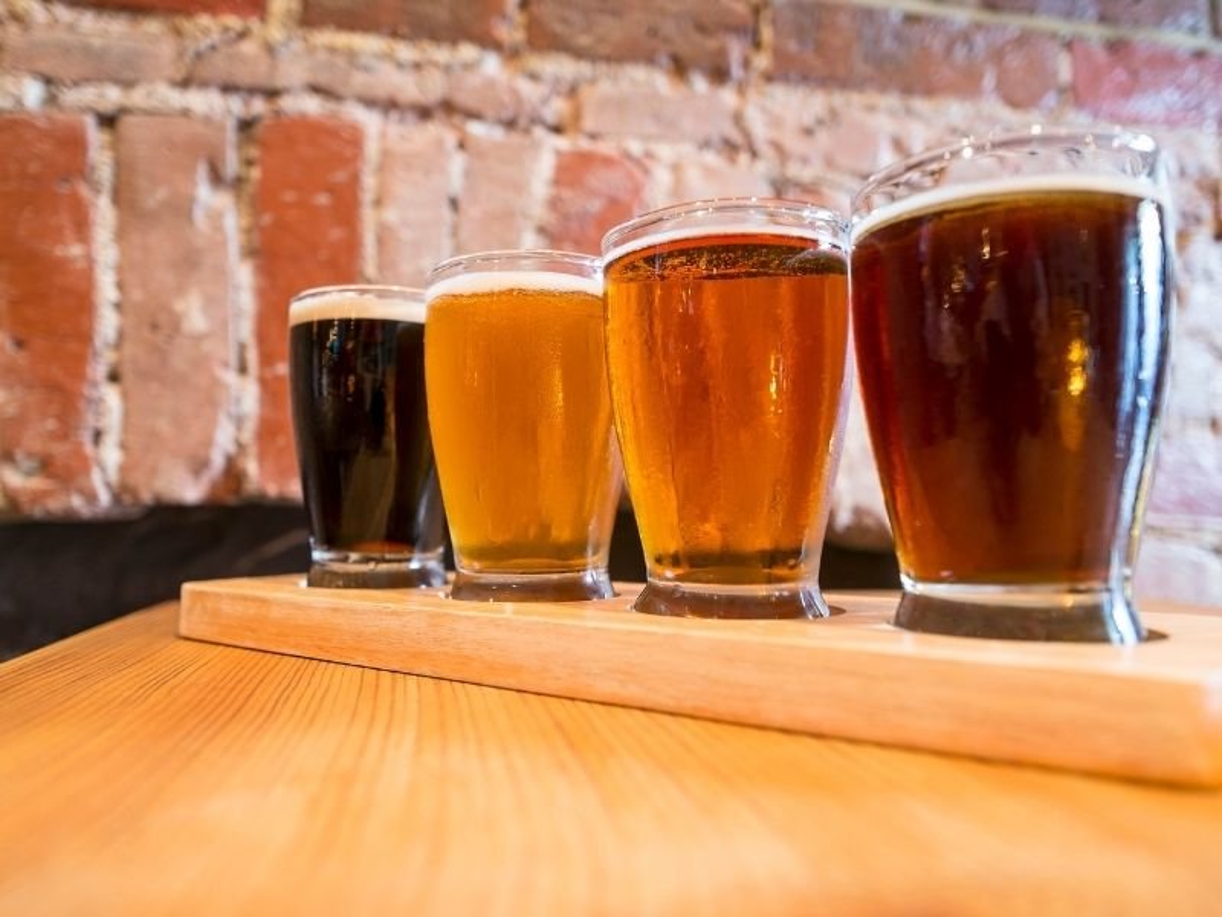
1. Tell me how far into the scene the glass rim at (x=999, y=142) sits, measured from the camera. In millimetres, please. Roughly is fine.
280
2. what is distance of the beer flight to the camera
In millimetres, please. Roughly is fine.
322
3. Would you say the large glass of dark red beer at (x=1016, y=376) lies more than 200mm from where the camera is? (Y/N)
Y.
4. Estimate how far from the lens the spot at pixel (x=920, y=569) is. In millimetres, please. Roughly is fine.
296
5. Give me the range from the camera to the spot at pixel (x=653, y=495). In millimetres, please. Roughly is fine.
338
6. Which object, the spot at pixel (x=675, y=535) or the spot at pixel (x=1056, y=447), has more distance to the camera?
spot at pixel (x=675, y=535)
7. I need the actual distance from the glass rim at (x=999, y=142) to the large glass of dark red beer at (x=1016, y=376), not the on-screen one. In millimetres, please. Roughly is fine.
45
